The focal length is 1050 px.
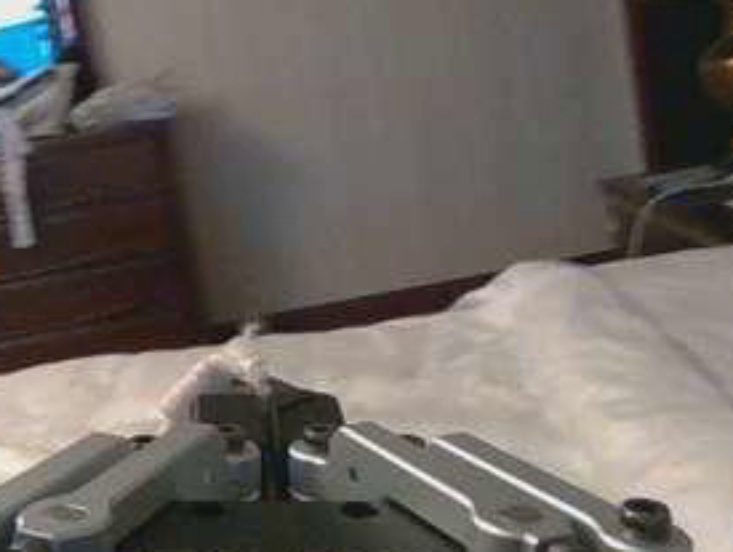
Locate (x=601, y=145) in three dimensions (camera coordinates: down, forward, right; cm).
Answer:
(-45.9, 372.7, 79.7)

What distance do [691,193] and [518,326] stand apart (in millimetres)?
830

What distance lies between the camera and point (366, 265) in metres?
3.70

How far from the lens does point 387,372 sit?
1.53m

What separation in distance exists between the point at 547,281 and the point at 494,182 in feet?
7.09

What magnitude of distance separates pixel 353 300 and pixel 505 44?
40.28 inches

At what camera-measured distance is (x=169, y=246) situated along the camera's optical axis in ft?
10.20

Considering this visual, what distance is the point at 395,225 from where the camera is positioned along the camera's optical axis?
3.69 meters

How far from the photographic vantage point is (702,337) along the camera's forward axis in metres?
1.31

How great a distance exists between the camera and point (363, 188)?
3.64 metres

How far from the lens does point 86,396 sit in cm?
153.8

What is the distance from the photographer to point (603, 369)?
1268mm

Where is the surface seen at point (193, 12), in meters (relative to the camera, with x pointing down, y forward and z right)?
(-0.889, 3.415, -0.578)

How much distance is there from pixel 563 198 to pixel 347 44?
3.038 ft

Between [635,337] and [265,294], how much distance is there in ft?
8.02

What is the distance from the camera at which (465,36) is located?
3571 millimetres

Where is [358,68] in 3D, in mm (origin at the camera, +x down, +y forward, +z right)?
(-710, 3544, -28)

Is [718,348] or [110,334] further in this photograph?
[110,334]

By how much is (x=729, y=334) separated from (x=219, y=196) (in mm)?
2465
